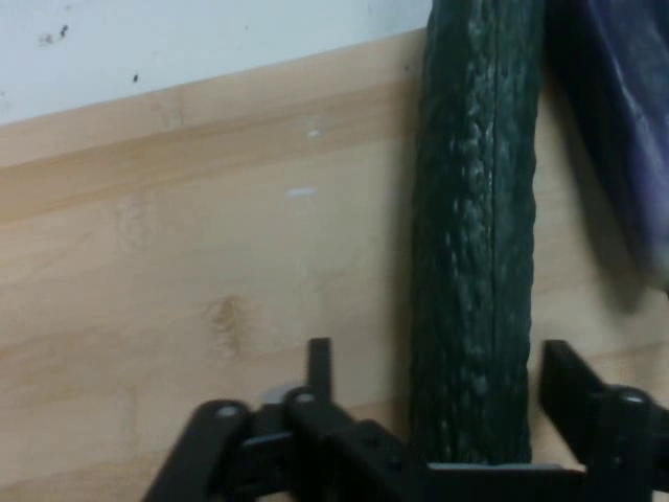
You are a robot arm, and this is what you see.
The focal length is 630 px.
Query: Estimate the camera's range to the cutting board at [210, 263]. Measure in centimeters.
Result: 22.9 centimeters
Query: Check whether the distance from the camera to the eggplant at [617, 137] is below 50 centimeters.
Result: yes
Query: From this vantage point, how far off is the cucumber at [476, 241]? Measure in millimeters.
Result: 185 millimeters
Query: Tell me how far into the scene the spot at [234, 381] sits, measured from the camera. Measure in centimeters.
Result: 21.8 centimeters
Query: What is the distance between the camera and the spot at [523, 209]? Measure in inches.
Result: 7.6 inches
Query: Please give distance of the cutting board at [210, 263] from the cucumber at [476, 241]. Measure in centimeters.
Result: 9.7 centimeters
